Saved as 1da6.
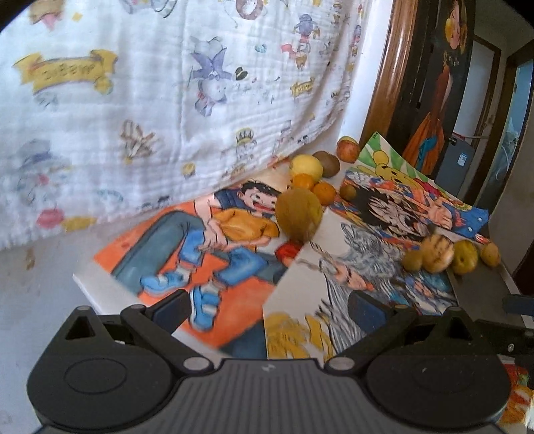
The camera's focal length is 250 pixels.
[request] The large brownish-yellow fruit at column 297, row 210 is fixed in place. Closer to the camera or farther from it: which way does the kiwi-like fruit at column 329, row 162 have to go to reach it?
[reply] closer
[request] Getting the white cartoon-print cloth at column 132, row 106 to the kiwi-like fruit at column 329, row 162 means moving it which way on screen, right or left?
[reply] right
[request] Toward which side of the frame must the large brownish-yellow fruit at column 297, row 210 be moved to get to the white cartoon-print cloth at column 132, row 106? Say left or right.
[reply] left
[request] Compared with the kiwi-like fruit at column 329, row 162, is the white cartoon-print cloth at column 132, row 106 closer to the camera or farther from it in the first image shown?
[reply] closer
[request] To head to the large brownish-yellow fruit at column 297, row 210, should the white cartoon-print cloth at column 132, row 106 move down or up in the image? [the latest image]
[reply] down
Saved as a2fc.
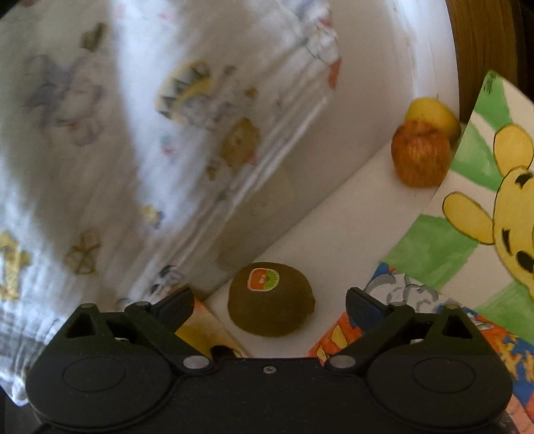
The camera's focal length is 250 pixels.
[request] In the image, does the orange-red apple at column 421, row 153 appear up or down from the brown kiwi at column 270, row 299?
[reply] up
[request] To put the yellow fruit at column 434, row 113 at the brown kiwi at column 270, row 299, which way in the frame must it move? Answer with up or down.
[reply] down
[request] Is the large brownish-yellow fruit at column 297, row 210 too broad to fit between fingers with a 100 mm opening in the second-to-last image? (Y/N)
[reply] N
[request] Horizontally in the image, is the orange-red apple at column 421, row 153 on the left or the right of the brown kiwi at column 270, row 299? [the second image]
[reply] right
